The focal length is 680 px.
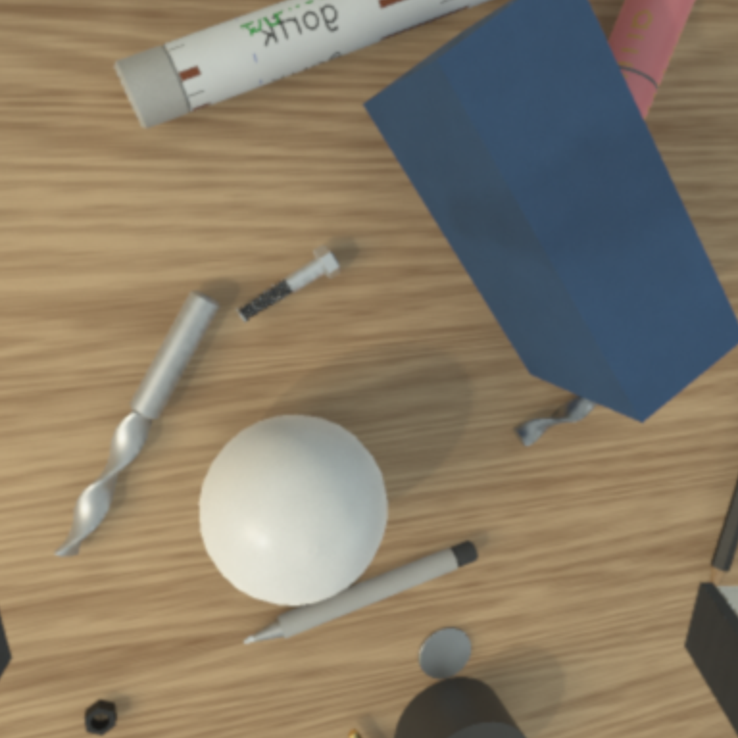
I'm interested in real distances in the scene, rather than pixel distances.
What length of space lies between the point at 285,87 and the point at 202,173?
0.037m

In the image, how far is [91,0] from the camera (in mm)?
189

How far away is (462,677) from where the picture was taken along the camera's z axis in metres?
0.273

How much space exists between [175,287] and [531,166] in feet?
0.369

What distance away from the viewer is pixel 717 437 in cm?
28.4

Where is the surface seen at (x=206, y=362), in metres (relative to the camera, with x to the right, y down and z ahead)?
(-0.053, -0.002, 0.219)

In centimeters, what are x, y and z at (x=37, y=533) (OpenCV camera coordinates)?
(-10.6, 5.2, 21.5)

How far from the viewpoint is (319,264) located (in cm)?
21.5

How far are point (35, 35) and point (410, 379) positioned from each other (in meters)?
0.153

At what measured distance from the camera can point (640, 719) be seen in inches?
12.05

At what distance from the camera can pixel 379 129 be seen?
0.712 feet

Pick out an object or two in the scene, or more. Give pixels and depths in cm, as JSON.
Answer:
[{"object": "bolt", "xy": [293, 281], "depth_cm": 21.3}, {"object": "block", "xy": [560, 202], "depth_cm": 17.1}, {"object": "coin", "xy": [444, 652], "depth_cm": 26.6}, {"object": "nut", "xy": [104, 723], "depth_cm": 23.2}, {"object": "ball", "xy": [293, 510], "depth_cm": 17.9}, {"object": "pen", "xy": [368, 592], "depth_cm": 24.4}]

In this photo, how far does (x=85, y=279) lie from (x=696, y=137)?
0.220m

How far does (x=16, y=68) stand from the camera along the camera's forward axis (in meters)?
0.188

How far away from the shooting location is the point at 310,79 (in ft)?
0.687
